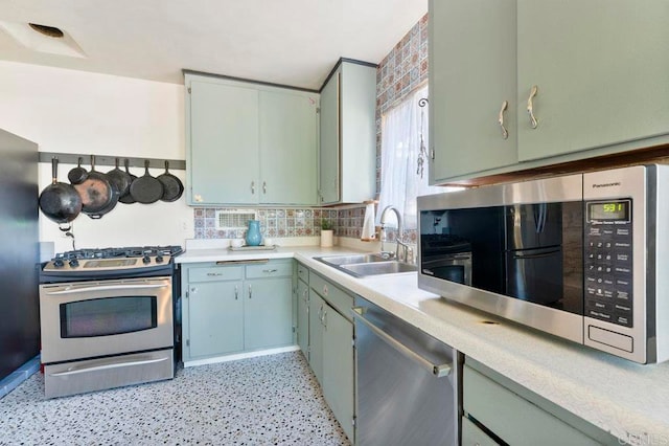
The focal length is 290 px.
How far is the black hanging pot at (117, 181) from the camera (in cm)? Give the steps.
Endpoints: (116, 157), (119, 199)
Physical size ≈ 37.7 cm
Size in pixels = √((119 - 116)² + (199 - 157)²) = 42 px
Depth = focal length · physical size / size in pixels = 290 · 37.7 / 42 = 260.3 cm
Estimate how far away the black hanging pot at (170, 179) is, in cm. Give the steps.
Endpoints: (167, 160), (173, 202)
Physical size ≈ 39.7 cm
Size in pixels = √((173 - 167)² + (202 - 160)²) = 42 px
Depth = focal length · physical size / size in pixels = 290 · 39.7 / 42 = 274.1 cm
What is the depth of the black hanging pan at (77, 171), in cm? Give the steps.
Endpoints: (82, 160), (68, 180)
Physical size ≈ 21.3 cm
Size in pixels = √((82 - 68)² + (180 - 160)²) = 24 px
Depth = focal length · physical size / size in pixels = 290 · 21.3 / 24 = 257.4 cm
